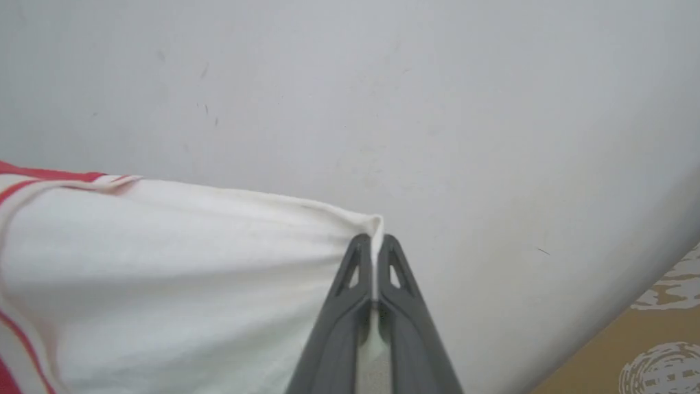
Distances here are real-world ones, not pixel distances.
[INFO] the spot at pixel x=523, y=10 to the spot at pixel x=349, y=169 dist: 33.1 cm
[INFO] line length the spot at pixel x=657, y=7 to the spot at pixel x=229, y=142: 61.2 cm
[INFO] camera range to the spot at pixel x=37, y=139: 60.5 cm
[INFO] foreground pick, the spot at pixel x=657, y=7 vs the spot at pixel x=229, y=142: the spot at pixel x=657, y=7
[INFO] the spot at pixel x=36, y=161/the spot at pixel x=421, y=62 farther from lens: the spot at pixel x=36, y=161
[INFO] measured depth of the spot at pixel x=349, y=169: 56.6 cm
[INFO] the spot at pixel x=523, y=10 distance to camera: 45.4 cm
